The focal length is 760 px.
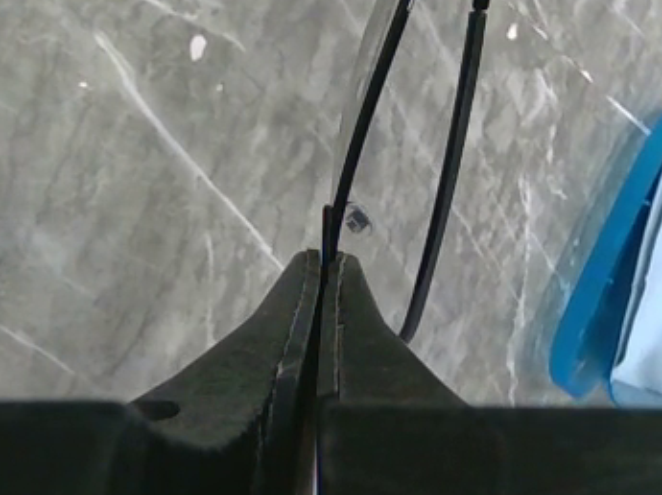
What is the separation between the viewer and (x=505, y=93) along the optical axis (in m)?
0.321

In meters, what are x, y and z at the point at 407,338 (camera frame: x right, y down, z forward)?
(0.033, 0.039, 0.332)

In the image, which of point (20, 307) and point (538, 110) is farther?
point (538, 110)

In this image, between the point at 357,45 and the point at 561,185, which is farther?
the point at 561,185

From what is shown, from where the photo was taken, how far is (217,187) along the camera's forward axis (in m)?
0.261

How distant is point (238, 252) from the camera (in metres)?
0.274

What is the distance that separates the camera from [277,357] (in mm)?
94

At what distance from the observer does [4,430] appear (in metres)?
0.035

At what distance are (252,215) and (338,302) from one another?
0.524 feet

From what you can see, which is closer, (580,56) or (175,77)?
(175,77)

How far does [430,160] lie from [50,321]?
157 mm

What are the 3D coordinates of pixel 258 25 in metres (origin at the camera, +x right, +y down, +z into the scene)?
(-0.024, -0.075, 0.249)

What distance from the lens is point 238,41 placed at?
0.247 meters

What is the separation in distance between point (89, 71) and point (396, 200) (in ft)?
0.436

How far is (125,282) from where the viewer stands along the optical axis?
254mm

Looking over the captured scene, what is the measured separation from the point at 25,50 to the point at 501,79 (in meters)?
0.192

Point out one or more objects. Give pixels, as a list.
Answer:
- sunglasses (449, 175)

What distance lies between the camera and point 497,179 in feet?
1.100
